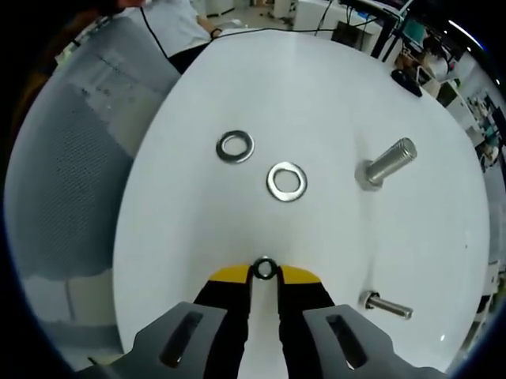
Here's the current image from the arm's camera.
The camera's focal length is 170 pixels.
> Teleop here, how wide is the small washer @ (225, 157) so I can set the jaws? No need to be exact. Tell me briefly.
The true width of the small washer @ (225, 157) is 4 centimetres.
